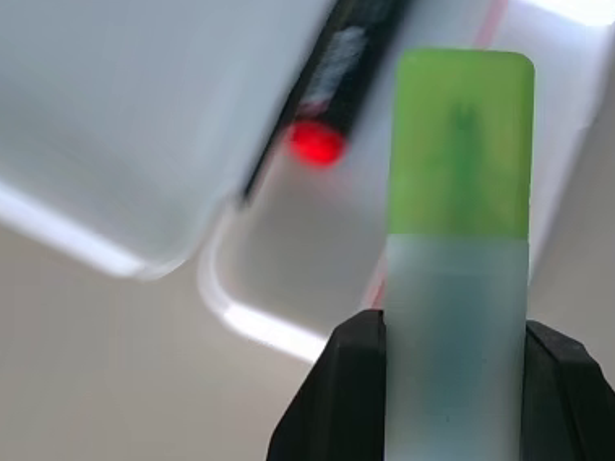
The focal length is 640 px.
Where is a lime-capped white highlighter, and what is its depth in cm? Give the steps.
Position in the image: (456, 296)
Edge pixels: (384, 314), (524, 320)
Size in the image = √((524 − 384)² + (320 − 314)²) = 140 px
Physical size ≈ 2.2 cm
Distance = focal length × physical size ÷ size in the image = 640 × 2.2 ÷ 140 = 10.1 cm
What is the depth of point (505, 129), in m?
0.10
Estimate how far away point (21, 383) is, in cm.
19.4
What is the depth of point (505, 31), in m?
0.21
